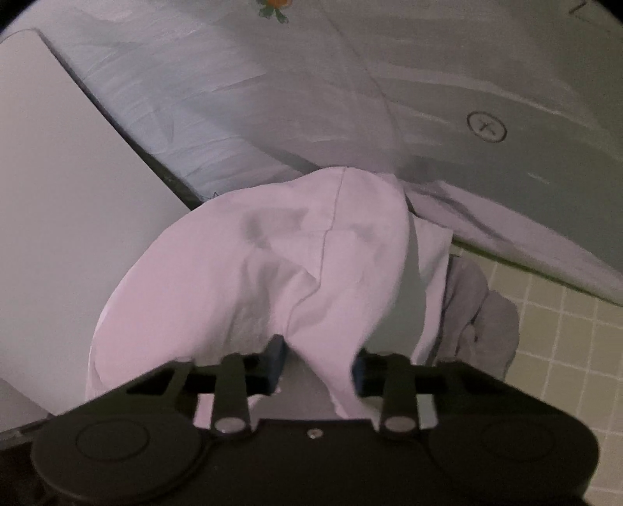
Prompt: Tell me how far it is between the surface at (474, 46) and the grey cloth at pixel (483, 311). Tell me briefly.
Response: Somewhere around 18 centimetres.

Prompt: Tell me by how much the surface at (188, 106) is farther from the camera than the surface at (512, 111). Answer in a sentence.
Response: I'd say 14 centimetres.

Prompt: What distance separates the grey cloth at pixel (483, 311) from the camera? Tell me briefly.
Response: Close to 19 centimetres.

